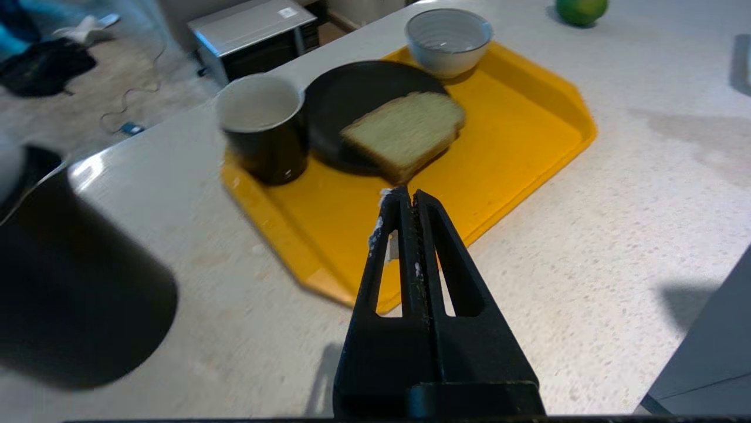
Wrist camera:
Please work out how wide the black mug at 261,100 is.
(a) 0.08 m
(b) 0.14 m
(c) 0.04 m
(a) 0.08 m
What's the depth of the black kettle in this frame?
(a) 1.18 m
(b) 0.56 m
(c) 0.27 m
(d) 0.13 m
(c) 0.27 m
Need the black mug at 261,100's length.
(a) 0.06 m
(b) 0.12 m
(b) 0.12 m
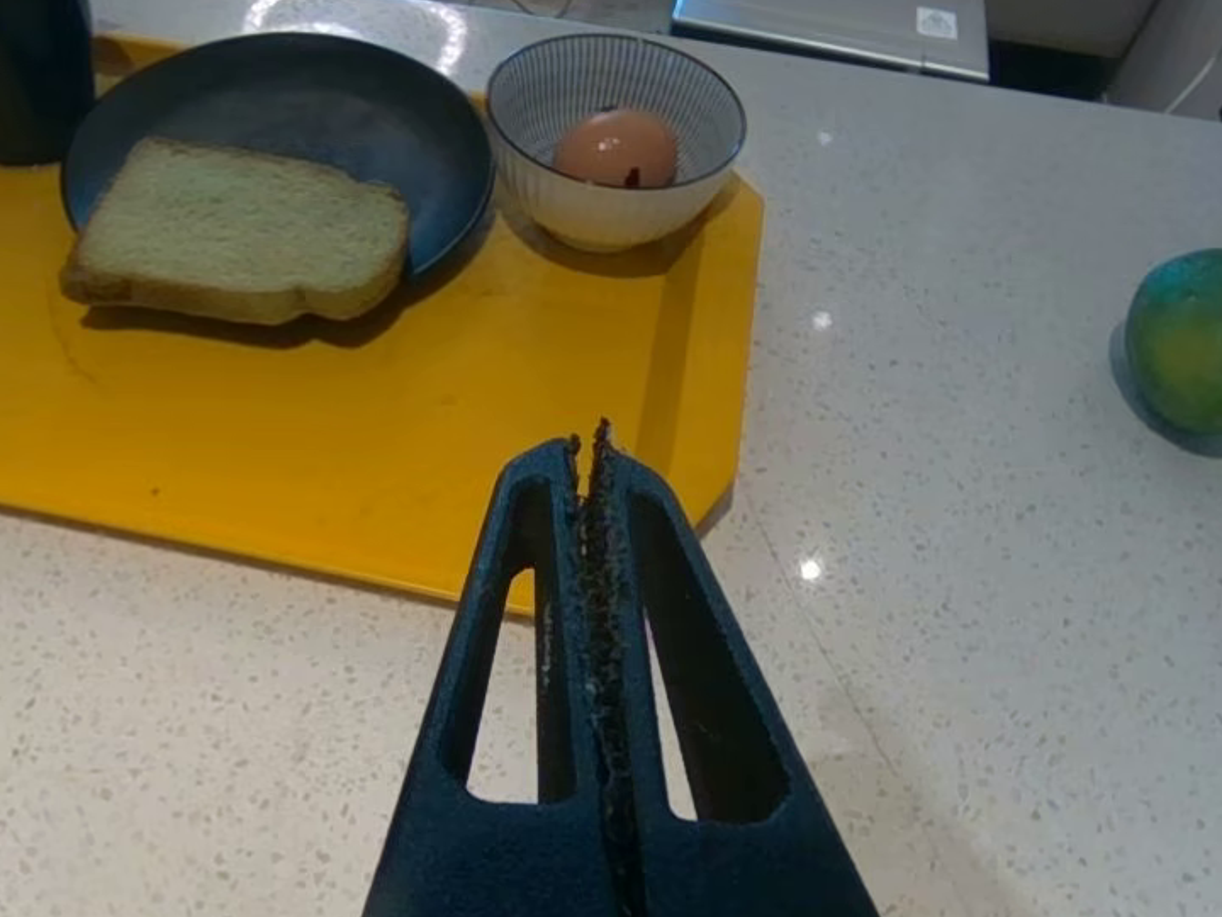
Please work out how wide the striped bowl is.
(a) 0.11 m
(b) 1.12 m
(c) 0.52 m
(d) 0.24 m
(a) 0.11 m
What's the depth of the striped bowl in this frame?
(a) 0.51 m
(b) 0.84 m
(a) 0.51 m
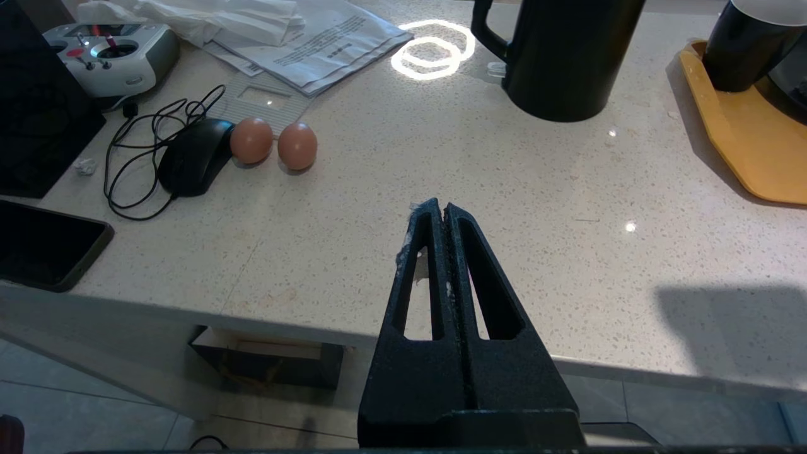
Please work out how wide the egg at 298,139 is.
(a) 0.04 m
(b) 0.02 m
(a) 0.04 m
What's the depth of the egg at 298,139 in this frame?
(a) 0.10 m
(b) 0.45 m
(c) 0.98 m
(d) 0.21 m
(b) 0.45 m
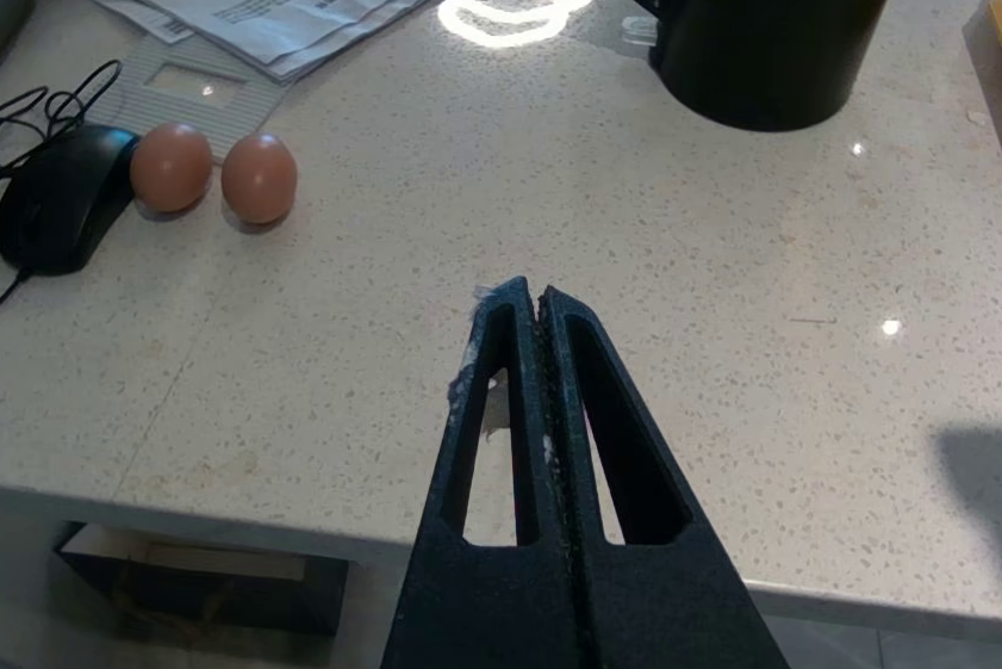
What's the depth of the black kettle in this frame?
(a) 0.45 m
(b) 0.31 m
(a) 0.45 m
